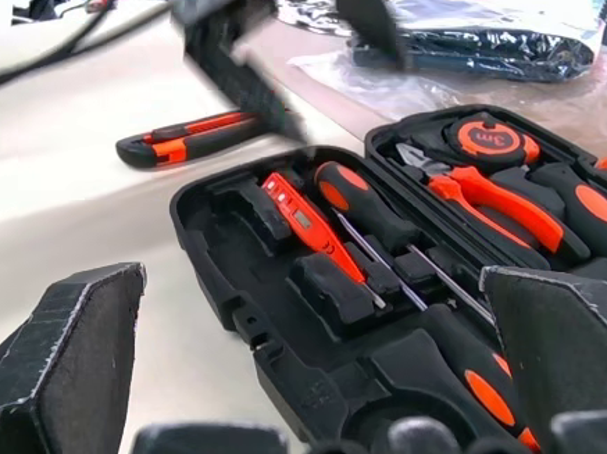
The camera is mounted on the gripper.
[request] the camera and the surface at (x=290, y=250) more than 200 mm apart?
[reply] Yep
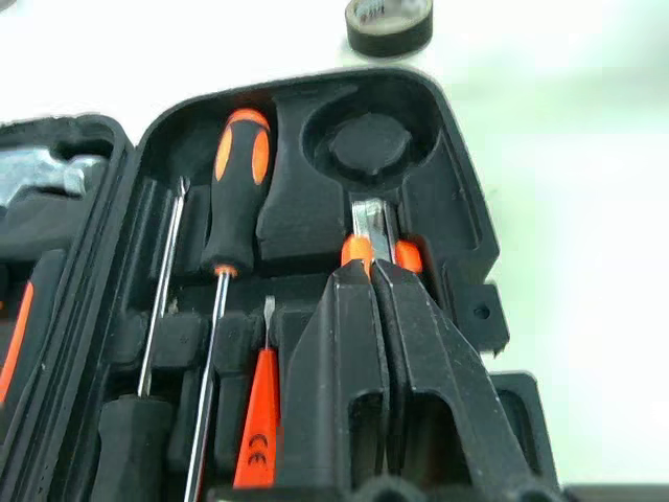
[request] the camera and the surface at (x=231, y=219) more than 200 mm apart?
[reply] Nope
